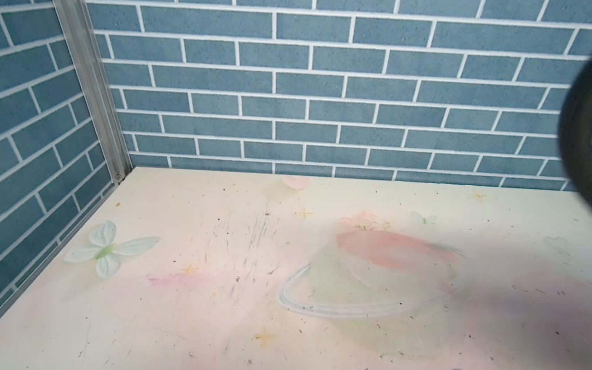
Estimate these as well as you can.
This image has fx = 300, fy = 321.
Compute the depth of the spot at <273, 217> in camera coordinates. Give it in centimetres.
46.5 cm or so.

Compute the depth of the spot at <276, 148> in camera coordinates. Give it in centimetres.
58.3 cm or so.

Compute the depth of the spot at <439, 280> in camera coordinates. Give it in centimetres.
38.3 cm or so.

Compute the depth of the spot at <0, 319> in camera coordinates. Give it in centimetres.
30.8 cm or so.

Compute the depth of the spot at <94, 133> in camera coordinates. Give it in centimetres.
54.0 cm or so.

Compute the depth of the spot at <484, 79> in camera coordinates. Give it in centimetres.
51.8 cm or so.

